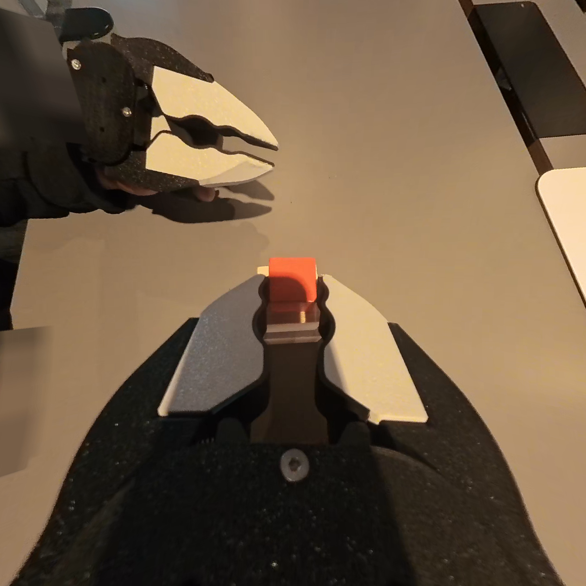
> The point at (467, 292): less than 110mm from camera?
no
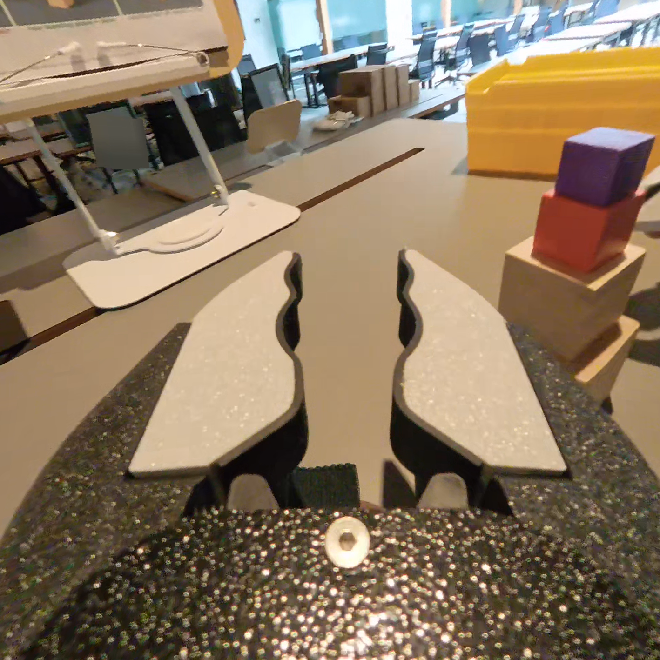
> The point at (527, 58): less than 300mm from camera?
no
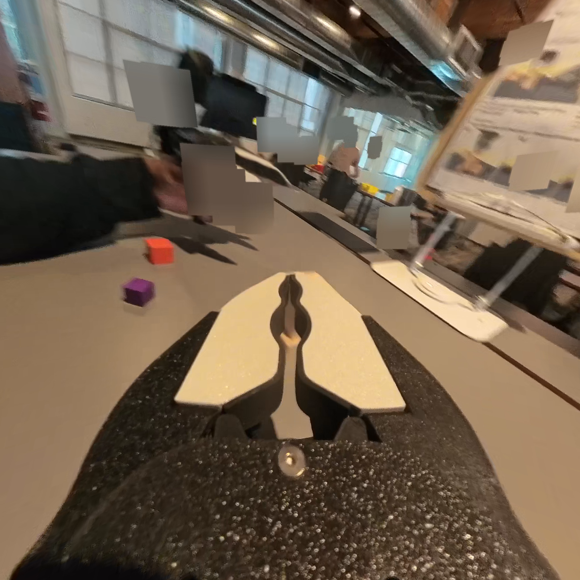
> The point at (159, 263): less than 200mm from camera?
no
